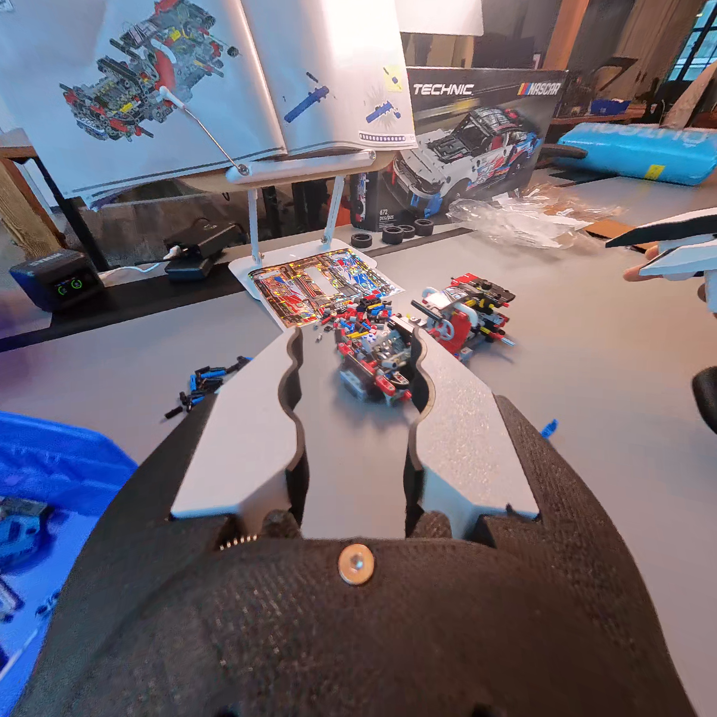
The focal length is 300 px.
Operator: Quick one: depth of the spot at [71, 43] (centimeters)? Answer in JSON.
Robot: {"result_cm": 26.9}
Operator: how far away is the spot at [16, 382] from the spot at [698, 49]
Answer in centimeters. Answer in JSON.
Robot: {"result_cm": 770.4}
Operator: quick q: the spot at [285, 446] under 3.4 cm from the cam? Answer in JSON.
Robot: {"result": false}
